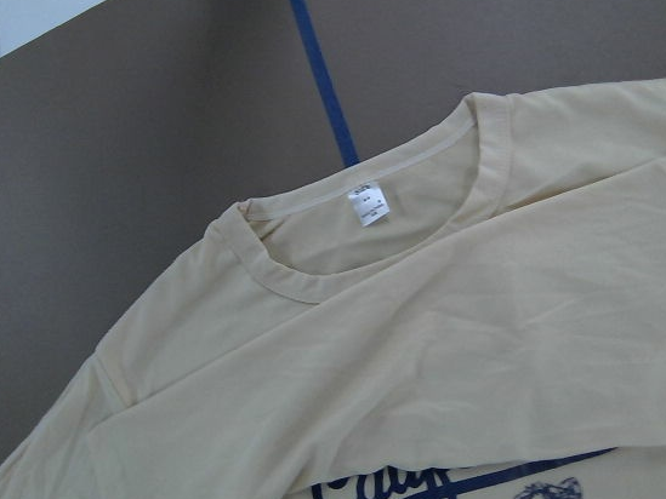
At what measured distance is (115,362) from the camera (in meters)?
0.377

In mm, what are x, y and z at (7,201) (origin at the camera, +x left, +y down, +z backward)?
(257, -38, -438)

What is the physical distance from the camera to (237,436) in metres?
0.344

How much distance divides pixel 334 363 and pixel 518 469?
0.376 ft

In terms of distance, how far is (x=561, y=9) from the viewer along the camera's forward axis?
34.5cm

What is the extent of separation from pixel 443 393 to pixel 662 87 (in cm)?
21.2

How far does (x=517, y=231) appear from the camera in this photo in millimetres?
323

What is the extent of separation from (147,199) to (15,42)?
35.9 centimetres

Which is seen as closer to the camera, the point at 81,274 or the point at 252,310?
the point at 252,310

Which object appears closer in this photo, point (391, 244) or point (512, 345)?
point (512, 345)

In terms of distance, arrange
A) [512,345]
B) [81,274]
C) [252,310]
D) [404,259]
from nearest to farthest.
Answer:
1. [512,345]
2. [404,259]
3. [252,310]
4. [81,274]

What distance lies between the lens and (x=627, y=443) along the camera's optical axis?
0.949 feet

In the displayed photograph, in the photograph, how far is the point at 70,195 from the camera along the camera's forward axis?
422 millimetres

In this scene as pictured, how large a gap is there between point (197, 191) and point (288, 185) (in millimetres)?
68

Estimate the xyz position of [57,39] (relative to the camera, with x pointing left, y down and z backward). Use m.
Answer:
(0.227, -0.174, -0.456)

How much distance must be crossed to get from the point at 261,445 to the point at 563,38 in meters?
0.306

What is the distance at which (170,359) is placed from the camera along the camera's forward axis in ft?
1.216

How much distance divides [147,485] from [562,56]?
37.0 centimetres

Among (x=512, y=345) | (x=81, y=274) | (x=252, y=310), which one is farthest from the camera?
(x=81, y=274)

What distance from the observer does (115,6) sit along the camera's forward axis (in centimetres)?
44.6

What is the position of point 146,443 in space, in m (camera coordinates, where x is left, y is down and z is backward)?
(0.121, 0.126, -0.362)

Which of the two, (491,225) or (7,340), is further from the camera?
(7,340)

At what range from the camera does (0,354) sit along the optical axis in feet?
1.350
